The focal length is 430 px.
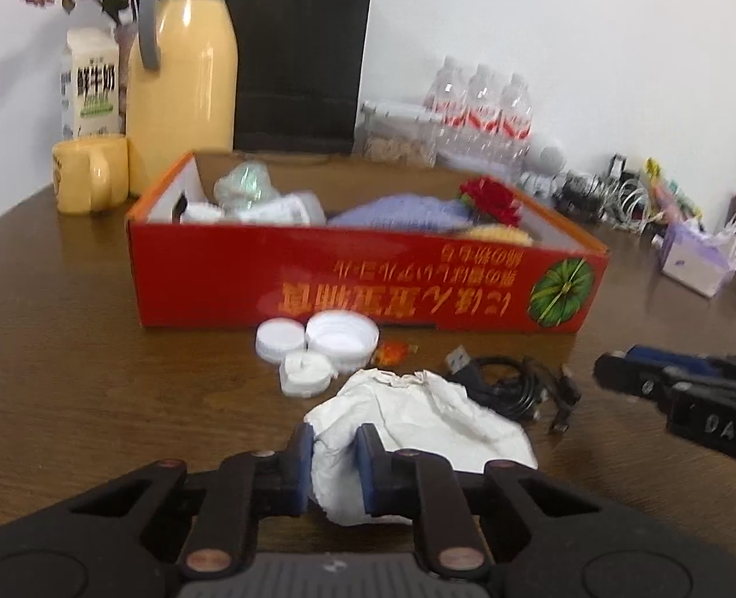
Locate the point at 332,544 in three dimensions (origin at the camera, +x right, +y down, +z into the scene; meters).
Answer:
(-0.012, 0.092, 0.144)

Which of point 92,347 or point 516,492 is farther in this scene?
point 92,347

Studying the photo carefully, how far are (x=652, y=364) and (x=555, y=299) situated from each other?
0.132m

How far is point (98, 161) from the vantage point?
0.371 metres

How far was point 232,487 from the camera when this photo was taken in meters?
0.079

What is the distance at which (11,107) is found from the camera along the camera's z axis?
1.824 ft

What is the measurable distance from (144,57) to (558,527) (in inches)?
20.01

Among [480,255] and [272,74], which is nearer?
[480,255]

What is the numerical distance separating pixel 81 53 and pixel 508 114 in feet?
2.227

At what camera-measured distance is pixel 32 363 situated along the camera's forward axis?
0.639 feet

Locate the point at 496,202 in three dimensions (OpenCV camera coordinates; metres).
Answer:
(0.104, -0.078, 0.331)

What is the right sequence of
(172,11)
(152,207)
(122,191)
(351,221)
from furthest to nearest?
(122,191)
(172,11)
(351,221)
(152,207)

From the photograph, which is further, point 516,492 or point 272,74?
point 272,74

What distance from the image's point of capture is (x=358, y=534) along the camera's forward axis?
0.149 m

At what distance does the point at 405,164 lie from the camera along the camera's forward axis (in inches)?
18.00

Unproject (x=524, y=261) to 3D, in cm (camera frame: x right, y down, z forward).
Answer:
(10.4, -2.6, 27.3)

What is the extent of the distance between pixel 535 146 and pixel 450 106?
17.6 cm

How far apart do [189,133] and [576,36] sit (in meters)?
0.723

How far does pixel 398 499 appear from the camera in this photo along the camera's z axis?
9.4 centimetres

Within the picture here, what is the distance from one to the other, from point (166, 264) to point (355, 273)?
10.9cm

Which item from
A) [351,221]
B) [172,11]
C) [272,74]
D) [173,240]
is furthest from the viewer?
[272,74]

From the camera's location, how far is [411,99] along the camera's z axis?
699mm

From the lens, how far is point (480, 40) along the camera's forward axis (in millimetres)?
654
